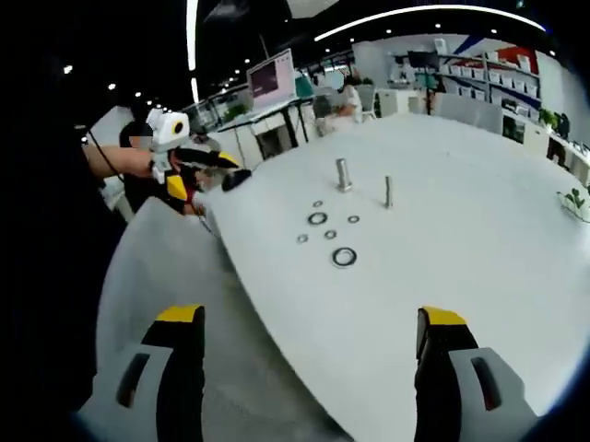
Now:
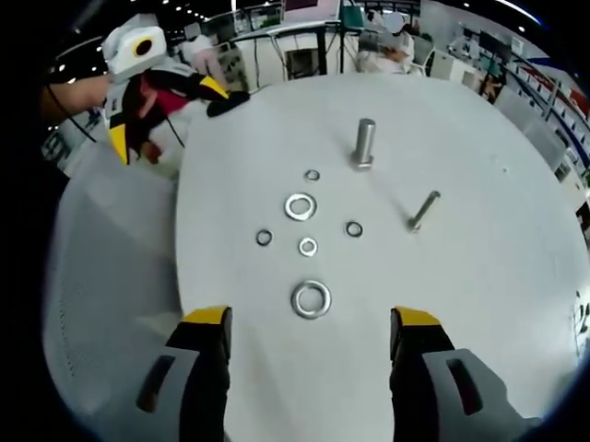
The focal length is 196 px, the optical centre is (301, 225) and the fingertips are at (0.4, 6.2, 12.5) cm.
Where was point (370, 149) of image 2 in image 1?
[347, 177]
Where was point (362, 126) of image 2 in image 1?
[339, 165]
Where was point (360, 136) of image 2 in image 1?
[340, 172]
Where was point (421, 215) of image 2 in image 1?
[387, 194]
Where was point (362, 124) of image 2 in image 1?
[338, 164]
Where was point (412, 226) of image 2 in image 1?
[387, 205]
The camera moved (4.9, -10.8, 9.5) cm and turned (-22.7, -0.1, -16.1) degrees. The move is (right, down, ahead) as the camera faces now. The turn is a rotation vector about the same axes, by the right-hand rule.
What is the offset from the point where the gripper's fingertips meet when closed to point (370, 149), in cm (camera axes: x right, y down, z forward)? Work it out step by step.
Match in image 1: (347, 177)
Lens distortion: too large to triangulate
Estimated depth: about 20.6 cm
Right of the camera: about 7.9 cm
Down from the camera: about -8.8 cm
Offset = (right, down, depth) - fingertips = (7.9, -8.8, 20.6) - (0.4, 6.2, 12.5) = (7.5, -15.0, 8.1) cm
Between the fingers? no
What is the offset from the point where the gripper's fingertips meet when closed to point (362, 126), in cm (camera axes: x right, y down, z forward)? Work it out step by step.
Match in image 1: (339, 165)
Lens distortion: too large to triangulate
Estimated depth: about 18.0 cm
Right of the camera: about 6.4 cm
Down from the camera: about -10.4 cm
Offset = (right, down, depth) - fingertips = (6.4, -10.4, 18.0) - (0.4, 6.2, 12.5) = (6.0, -16.6, 5.5) cm
Between the fingers? no
